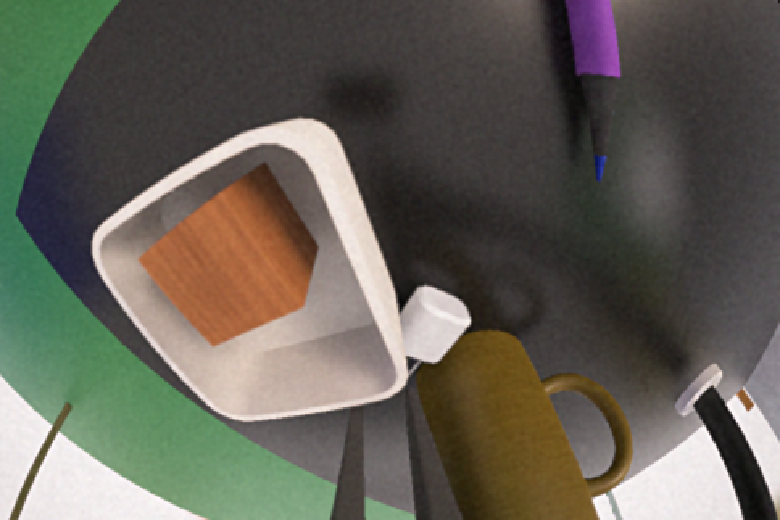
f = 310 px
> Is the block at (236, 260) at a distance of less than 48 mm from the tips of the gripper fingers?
no
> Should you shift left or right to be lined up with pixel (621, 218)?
For pixel (621, 218), it's right.
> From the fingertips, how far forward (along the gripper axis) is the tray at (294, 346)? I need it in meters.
0.025 m in the pointing direction.
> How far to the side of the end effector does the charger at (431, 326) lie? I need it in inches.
Best guess: 0.7 in right.
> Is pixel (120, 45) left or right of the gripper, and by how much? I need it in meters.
0.107 m left to line up with pixel (120, 45).
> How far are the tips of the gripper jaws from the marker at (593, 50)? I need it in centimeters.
16.1 cm away.
